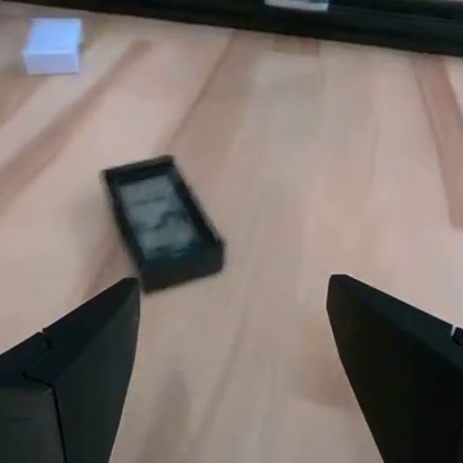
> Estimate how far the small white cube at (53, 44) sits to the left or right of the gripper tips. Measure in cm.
left: 11.4 cm
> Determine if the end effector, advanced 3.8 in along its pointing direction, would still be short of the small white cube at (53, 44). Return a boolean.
true
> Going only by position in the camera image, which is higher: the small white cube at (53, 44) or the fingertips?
the small white cube at (53, 44)
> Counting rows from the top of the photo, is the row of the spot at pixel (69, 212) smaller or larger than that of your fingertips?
smaller
